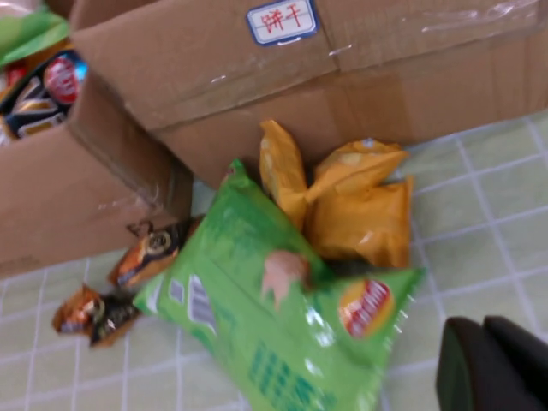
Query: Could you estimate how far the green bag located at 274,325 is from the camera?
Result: 298 mm.
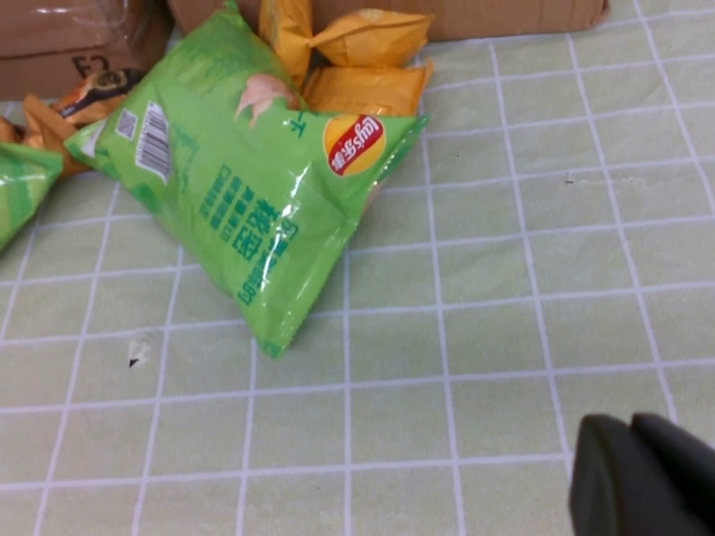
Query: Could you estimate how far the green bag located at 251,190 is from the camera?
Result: 327 mm.
